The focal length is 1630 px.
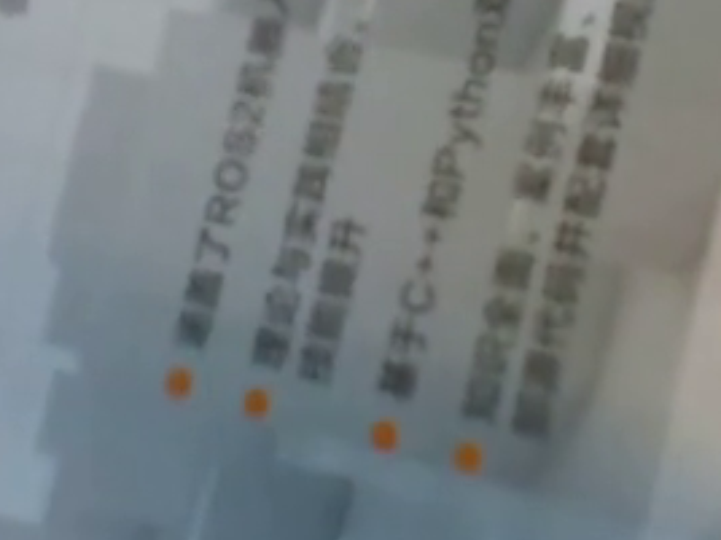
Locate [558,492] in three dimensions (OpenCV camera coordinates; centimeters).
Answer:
(1.8, 2.1, 15.0)

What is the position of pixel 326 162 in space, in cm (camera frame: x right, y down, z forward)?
(-0.3, -1.1, 16.5)

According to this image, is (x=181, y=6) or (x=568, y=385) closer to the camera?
(x=568, y=385)

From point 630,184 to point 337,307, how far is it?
3.1cm

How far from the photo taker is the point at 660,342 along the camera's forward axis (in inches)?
5.88

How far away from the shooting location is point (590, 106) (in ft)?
0.511

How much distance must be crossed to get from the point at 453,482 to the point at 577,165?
0.107ft

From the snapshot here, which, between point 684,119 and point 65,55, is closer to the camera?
point 684,119

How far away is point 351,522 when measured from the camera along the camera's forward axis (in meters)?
0.157

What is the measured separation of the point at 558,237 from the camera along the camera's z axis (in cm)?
15.5

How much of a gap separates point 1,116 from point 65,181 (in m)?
0.011

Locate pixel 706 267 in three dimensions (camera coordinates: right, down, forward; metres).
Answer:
(0.032, 0.000, 0.149)

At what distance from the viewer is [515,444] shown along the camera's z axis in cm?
15.3

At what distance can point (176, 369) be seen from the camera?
16.7 centimetres

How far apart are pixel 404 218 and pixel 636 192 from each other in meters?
0.023

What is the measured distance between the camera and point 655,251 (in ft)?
0.496

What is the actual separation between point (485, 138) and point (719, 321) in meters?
0.029

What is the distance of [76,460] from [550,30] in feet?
0.212

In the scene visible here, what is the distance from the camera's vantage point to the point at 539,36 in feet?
0.521

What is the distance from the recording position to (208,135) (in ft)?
0.558
